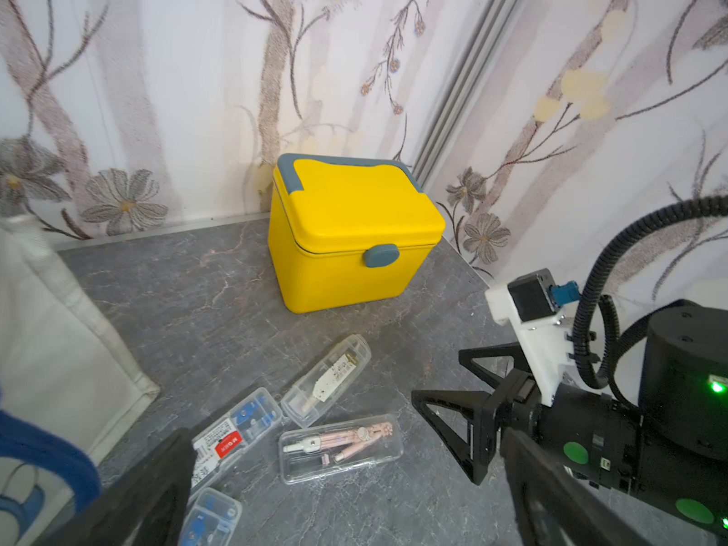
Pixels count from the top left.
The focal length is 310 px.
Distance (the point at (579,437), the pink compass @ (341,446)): 9 inches.
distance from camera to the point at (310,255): 13 inches.
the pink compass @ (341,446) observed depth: 13 inches.
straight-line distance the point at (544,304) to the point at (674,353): 3 inches.
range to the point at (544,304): 9 inches.
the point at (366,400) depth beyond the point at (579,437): 6 inches.
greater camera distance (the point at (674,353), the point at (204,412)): The point at (204,412).
